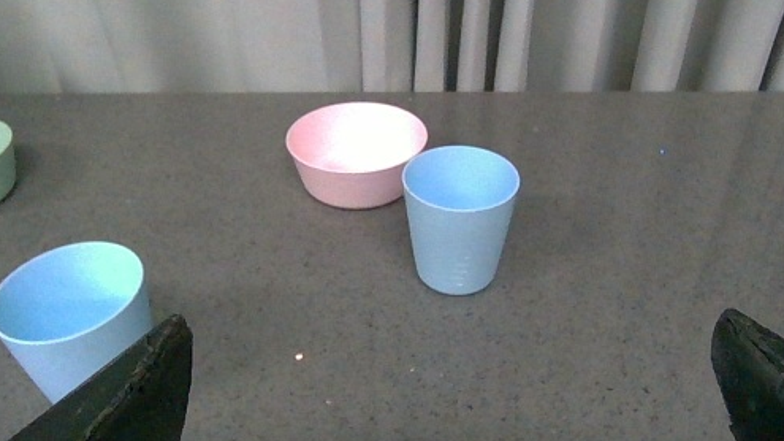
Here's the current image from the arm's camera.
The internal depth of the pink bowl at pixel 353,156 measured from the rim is 4 centimetres.
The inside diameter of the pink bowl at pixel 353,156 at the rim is 11 centimetres.
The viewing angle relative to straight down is 53°.
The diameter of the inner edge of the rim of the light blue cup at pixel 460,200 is 7 centimetres.
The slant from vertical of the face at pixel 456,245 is 6°.
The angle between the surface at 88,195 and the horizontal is 0°.
